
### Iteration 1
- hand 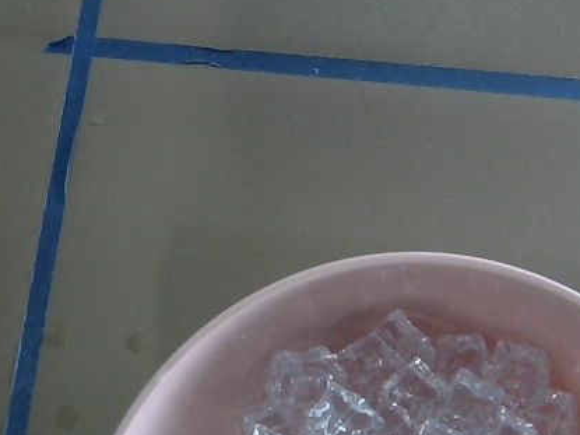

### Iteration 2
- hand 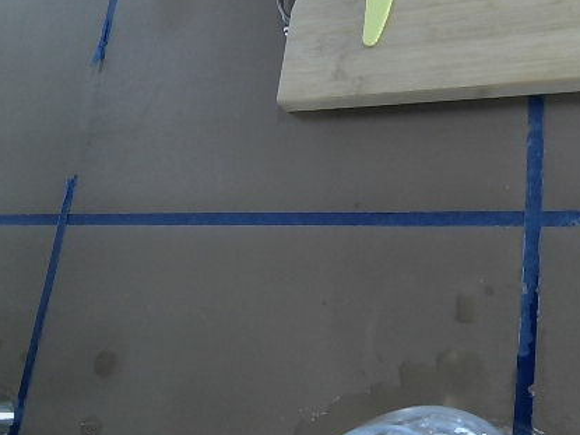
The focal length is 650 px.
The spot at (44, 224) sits 23.4 inches from the camera.
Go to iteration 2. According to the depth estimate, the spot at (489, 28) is 16.7 inches from the camera.
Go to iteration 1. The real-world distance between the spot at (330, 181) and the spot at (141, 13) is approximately 4.9 inches.
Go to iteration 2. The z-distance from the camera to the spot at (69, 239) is 22.6 inches.
